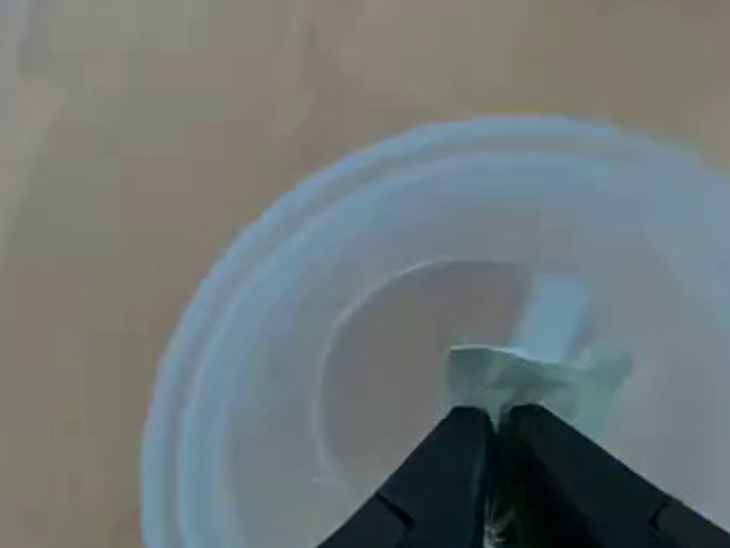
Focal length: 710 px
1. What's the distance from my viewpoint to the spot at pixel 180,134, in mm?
Looking through the camera, the spot at pixel 180,134 is about 153mm away.
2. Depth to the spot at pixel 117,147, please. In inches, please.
The camera sees the spot at pixel 117,147 at a depth of 6.0in.
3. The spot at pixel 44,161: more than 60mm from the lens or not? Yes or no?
yes
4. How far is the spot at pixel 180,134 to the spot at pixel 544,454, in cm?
The actual distance between the spot at pixel 180,134 and the spot at pixel 544,454 is close to 10.5cm.
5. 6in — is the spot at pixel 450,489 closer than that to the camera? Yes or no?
yes
